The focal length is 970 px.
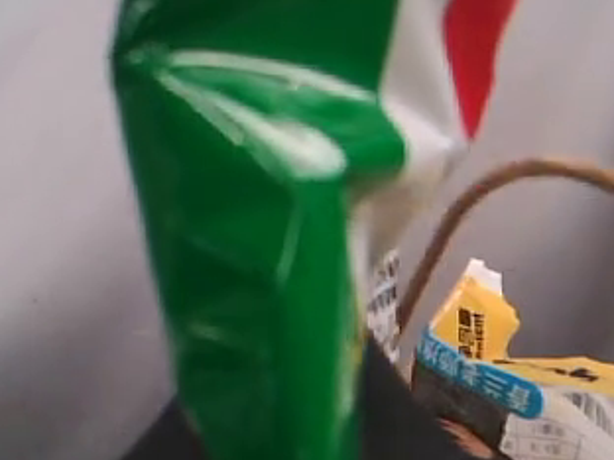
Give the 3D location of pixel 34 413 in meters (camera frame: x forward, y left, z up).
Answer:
(0.745, 0.208, -0.140)

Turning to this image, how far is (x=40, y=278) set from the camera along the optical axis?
684 millimetres

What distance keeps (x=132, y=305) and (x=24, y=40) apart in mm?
212

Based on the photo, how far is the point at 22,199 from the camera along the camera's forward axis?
0.65 m

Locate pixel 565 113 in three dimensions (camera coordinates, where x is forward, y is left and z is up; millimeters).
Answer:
(686, -182, 83)

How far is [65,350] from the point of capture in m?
0.72

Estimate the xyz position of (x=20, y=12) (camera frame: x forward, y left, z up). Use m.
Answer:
(0.590, 0.177, 0.135)

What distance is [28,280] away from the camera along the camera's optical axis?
0.68m

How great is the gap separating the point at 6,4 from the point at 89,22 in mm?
50

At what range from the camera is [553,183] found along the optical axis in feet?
2.36

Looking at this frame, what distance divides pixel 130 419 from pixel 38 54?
307mm

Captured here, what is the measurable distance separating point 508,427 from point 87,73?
1.330 feet

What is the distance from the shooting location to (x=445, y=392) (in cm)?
30.7

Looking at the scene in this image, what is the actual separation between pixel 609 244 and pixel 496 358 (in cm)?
49.4

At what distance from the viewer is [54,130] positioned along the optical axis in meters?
0.63

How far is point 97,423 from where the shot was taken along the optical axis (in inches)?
30.12

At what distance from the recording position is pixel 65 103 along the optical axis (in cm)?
62.3
